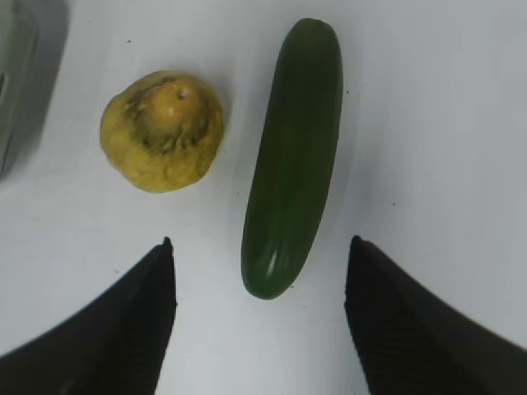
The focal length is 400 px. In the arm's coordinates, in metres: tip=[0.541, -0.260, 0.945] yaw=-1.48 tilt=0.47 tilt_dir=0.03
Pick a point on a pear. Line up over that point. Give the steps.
Pear: at (162, 130)
Going straight down, the gripper lands at: (252, 233)
Gap right in the picture ≈ -0.045 m
Gap up in the picture ≈ 0.056 m
Picture right, in the arm's axes = (cos(yaw), sin(yaw)) = (cos(-1.48), sin(-1.48)) = (0.091, -0.996)
Picture up, in the arm's axes = (-sin(yaw), cos(yaw)) = (0.996, 0.091)
Move = gap right × picture right + gap up × picture up = -0.045 × (0.091, -0.996) + 0.056 × (0.996, 0.091) = (0.052, 0.050) m
Target = tip + move = (0.541, -0.260) + (0.052, 0.050) = (0.593, -0.210) m
Length of the move = √(0.052² + 0.050²) = 0.072 m
Lined up already (within 0.02 m)? 0.072 ≥ 0.02, so no
